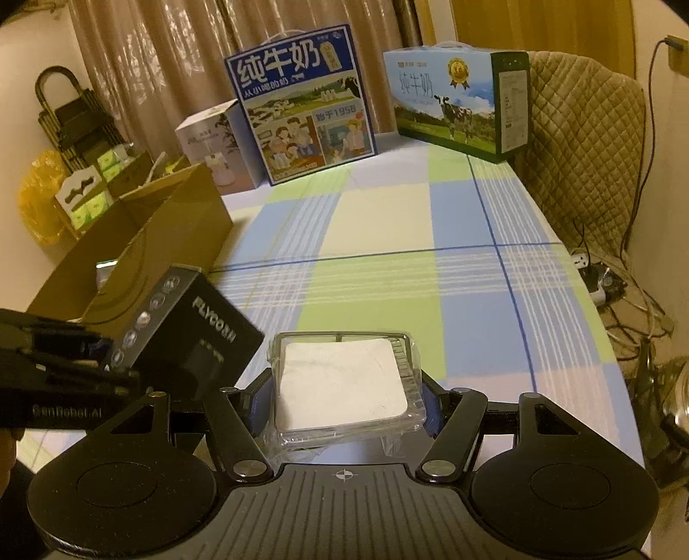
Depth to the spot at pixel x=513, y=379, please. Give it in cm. 23.8 cm, roughly.
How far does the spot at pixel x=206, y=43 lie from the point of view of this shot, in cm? I'd say 115.5 cm.
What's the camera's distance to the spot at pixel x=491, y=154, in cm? I'd estimate 48.7 cm.
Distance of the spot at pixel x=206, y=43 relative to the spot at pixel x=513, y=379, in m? Roughly 1.857 m in a straight line.
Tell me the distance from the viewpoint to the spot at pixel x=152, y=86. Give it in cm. That's 130.9 cm.
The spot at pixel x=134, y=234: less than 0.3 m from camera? no
